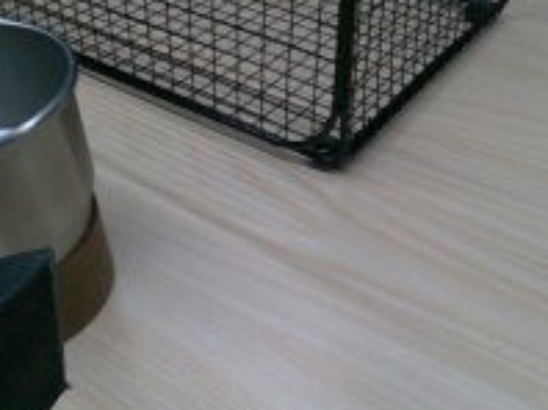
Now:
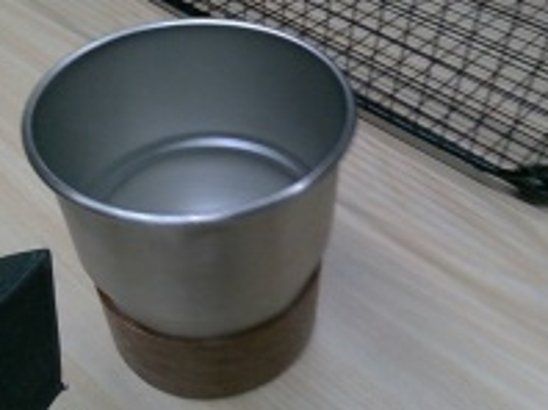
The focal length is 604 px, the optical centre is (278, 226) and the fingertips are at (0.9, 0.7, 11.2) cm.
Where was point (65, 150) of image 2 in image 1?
out of view
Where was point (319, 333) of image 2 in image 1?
[116, 298]
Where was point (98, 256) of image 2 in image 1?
out of view
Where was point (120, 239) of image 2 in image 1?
out of view
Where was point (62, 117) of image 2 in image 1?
out of view
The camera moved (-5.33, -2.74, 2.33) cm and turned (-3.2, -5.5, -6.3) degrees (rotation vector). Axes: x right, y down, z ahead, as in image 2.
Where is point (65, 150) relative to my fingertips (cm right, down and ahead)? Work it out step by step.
In image 1: out of view, so can't triangulate
Depth by eye ≈ 15.9 cm
Right of the camera = (x - centre x) × depth / focal length = (65 - 278) × 15.9 / 604 = -5.6 cm
Down from the camera = (y - centre y) × depth / focal length = (150 - 226) × 15.9 / 604 = -2.0 cm
From the fingertips = (right, down, depth) - fingertips = (-5.6, -2.0, 15.9) - (0.9, 0.7, 11.2) = (-6.5, -2.7, 4.7) cm
Between the fingers? no
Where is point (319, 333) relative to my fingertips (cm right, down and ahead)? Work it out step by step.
In image 1: (116, 298)
Lens distortion: small
Corrected for the turn = (116, 298) rotated by (3.2, 5.5, 6.3) degrees = (172, 248)
Parallax in x = 172 - 319 = -147 px
Pixels from centre = 172 - 278 = -106 px
Depth = (focal length × move right - pixels from centre × move ahead) / parallax = (604 × (-5.33) - (-106) × 2.33) / (-147) = (-3219.32 - (-246.98)) / (-147) = -2972.34 / (-147) = 20.2 cm
Right of the camera = (x - centre x) × depth / focal length = (319 - 278) × 20.2 / 604 = 1.4 cm
Down from the camera = (y - centre y) × depth / focal length = (333 - 226) × 20.2 / 604 = 3.6 cm
From the fingertips = (right, down, depth) - fingertips = (1.4, 3.6, 20.2) - (0.9, 0.7, 11.2) = (0.5, 2.9, 9.0) cm
Between the fingers? no
